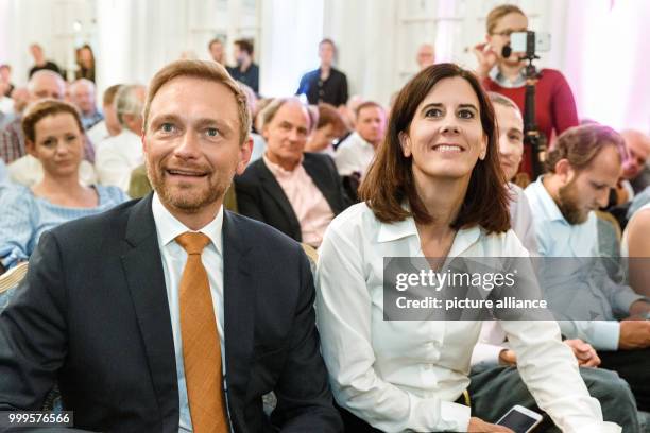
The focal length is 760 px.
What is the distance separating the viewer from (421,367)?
5.47 feet

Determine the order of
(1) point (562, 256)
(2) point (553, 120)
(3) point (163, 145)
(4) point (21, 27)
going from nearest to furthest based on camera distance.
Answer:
(3) point (163, 145)
(1) point (562, 256)
(2) point (553, 120)
(4) point (21, 27)

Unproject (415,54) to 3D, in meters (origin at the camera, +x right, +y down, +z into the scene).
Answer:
(0.94, -1.68, 7.92)

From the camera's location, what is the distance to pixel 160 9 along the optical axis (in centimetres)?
800

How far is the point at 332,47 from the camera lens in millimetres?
7684

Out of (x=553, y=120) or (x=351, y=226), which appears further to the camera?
(x=553, y=120)

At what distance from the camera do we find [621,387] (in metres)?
1.72

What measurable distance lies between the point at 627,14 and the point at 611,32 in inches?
8.5

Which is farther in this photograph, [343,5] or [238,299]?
[343,5]

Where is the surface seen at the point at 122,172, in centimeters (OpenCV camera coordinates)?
(-121, -26, 457)

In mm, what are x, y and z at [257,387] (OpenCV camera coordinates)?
(-128, 327, 1450)

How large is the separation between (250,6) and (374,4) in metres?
1.37

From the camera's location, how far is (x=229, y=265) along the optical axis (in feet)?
4.81

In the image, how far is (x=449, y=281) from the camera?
172 cm

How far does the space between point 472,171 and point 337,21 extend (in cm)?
636

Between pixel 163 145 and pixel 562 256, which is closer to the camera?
pixel 163 145

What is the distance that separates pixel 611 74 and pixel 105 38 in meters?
5.19

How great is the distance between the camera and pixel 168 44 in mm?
8172

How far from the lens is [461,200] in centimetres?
177

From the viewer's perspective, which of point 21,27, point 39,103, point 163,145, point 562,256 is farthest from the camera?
point 21,27

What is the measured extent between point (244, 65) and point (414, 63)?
1757 millimetres

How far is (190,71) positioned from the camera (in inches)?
57.5

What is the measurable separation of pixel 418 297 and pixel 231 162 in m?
0.52
